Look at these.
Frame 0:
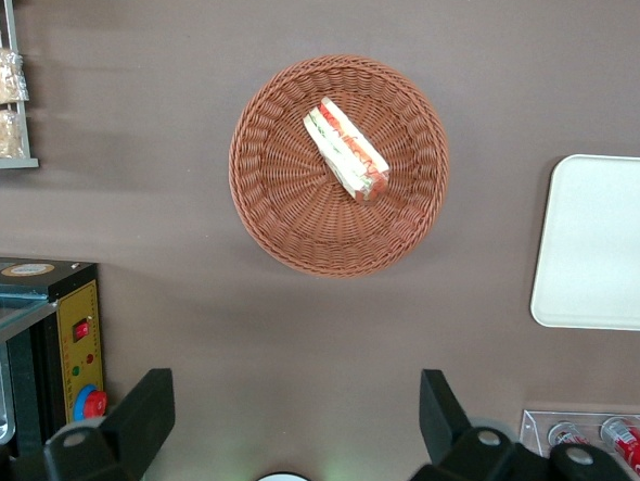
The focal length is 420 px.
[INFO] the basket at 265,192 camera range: 0.61 metres
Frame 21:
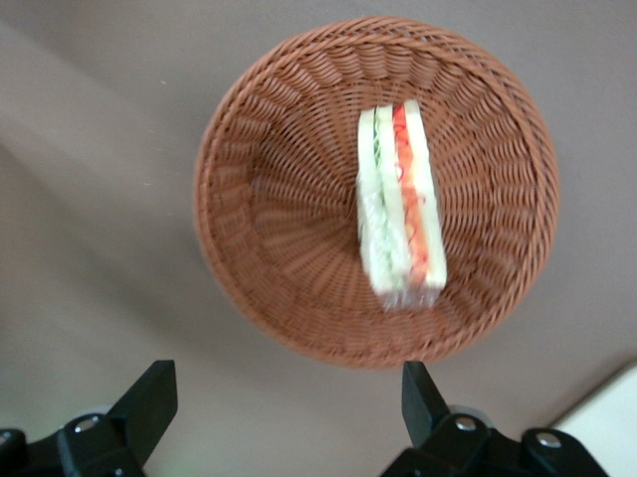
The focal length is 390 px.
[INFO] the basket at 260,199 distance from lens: 0.37 metres
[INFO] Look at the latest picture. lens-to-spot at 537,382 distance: 0.41 metres
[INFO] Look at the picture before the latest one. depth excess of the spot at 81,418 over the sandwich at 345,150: 0.11 metres
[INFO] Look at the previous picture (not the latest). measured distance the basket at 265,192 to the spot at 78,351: 0.35 metres
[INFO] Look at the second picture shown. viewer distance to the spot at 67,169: 0.39 metres
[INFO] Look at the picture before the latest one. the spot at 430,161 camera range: 0.57 metres
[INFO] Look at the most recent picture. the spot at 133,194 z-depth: 0.39 metres
